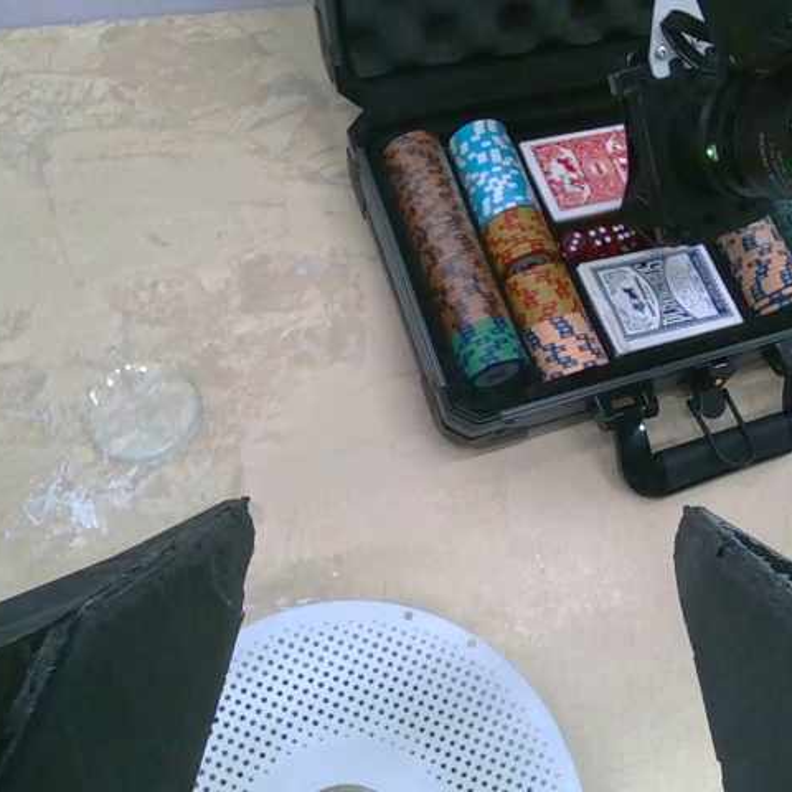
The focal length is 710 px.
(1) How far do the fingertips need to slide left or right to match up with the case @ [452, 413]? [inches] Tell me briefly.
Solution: Estimate: 0.7 inches to the left.
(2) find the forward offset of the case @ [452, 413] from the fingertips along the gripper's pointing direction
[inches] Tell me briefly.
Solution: Around 6.3 inches forward.
